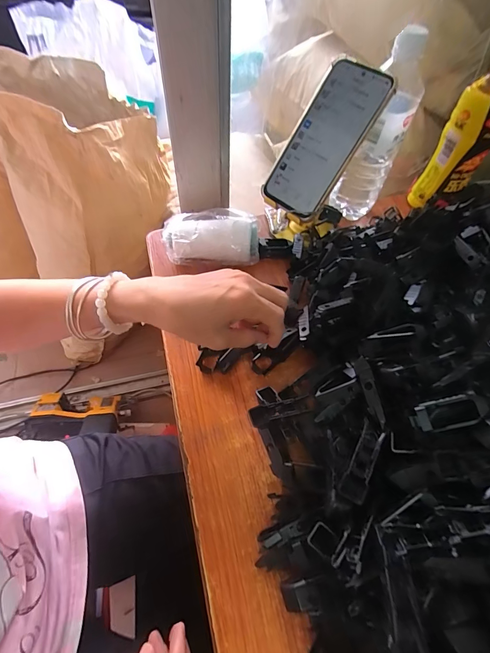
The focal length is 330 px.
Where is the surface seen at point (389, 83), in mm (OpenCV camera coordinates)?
(154, -258, 352)

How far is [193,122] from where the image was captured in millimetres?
382

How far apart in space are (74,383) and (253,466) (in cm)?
83.8

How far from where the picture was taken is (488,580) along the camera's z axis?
18.7cm

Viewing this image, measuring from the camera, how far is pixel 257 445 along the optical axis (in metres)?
0.31

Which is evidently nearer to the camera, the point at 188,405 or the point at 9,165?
the point at 188,405

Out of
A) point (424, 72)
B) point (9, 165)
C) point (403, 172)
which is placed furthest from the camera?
point (9, 165)

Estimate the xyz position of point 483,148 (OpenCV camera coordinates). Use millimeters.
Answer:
(311, -232, 432)

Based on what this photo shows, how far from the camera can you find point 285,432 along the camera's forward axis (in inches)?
12.08

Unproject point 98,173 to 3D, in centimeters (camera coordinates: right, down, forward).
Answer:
(-26.7, -27.8, 59.6)

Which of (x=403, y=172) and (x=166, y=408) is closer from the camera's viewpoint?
(x=403, y=172)

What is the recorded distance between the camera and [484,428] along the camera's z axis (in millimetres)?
232

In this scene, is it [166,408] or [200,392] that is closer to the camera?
[200,392]

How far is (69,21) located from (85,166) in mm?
564

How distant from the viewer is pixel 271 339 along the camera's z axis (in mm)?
299

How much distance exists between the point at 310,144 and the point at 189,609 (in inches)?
23.41

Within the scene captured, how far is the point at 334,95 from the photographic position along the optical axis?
379mm

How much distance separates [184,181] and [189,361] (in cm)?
24.4

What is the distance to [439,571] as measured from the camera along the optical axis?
19.2 cm

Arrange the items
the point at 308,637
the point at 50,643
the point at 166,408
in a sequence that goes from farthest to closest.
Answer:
the point at 166,408 > the point at 50,643 > the point at 308,637

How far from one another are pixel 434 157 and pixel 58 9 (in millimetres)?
1096

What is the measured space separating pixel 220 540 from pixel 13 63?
89.3 centimetres

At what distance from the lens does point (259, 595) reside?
0.25 meters
